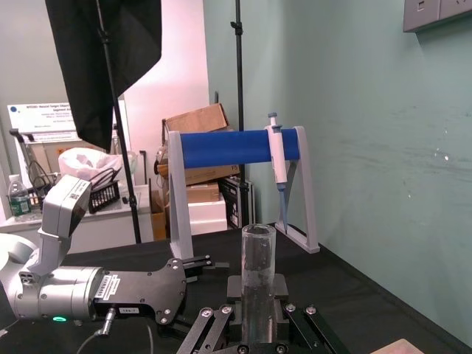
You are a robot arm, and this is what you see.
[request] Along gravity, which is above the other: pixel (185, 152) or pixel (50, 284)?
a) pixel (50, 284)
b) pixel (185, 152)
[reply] b)
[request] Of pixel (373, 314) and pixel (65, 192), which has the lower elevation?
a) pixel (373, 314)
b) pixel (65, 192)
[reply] a)
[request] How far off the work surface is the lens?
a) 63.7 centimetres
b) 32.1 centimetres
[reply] b)
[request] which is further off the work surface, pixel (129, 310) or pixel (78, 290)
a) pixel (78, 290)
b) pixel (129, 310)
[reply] a)
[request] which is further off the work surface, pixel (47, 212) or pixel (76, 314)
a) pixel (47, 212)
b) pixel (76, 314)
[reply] a)
